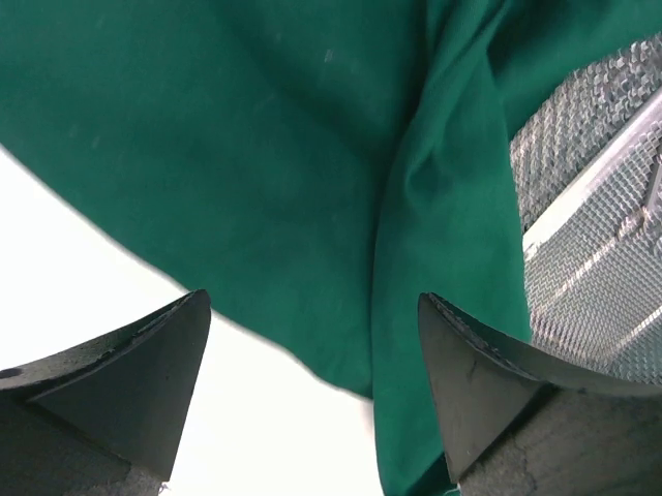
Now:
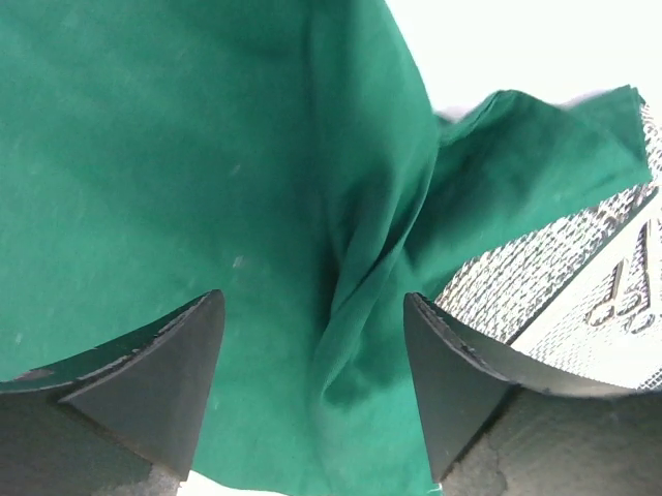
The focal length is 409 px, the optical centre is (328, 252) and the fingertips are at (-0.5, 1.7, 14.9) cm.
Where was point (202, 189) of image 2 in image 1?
out of view
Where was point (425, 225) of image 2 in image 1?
[505, 43]
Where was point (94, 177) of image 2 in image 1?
out of view
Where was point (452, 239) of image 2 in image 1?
[531, 56]
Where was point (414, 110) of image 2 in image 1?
out of view
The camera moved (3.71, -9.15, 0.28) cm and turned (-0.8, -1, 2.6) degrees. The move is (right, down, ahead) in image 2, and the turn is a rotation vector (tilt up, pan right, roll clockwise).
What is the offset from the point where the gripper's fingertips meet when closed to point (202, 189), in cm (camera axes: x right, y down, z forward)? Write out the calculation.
In image 1: out of view, so can't triangulate
Estimated depth: about 16.7 cm
Right of the camera = (x - centre x) * depth / focal length = (202 - 328) * 16.7 / 409 = -5.1 cm
Down from the camera = (y - centre y) * depth / focal length = (189 - 252) * 16.7 / 409 = -2.6 cm
Offset = (right, down, depth) - fingertips = (-5.1, -2.6, 16.7) - (-0.5, 1.7, 14.9) = (-4.6, -4.3, 1.8) cm
If I closed now, would that point be between the fingertips? no
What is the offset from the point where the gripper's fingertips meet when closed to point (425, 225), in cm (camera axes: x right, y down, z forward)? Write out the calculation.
In image 1: (505, 43)
Lens distortion: small
With the camera's turn undone = (505, 43) rotated by (0.8, 1, -2.6) degrees = (505, 26)
Disparity in y = 26 - 225 = -199 px
Pixels from centre = 26 - 252 = -226 px
Depth = (focal length * move down - pixels from centre * move ahead) / disparity = (409 * (-9.15) - (-226) * 0.28) / (-199) = (-3742.35 - (-63.28)) / (-199) = -3679.07 / (-199) = 18.5 cm
Right of the camera = (x - centre x) * depth / focal length = (425 - 328) * 18.5 / 409 = 4.4 cm
Down from the camera = (y - centre y) * depth / focal length = (225 - 252) * 18.5 / 409 = -1.2 cm
Offset = (right, down, depth) - fingertips = (4.4, -1.2, 18.5) - (-0.5, 1.7, 14.9) = (4.9, -2.9, 3.6) cm
If I closed now, would that point be between the fingertips? no
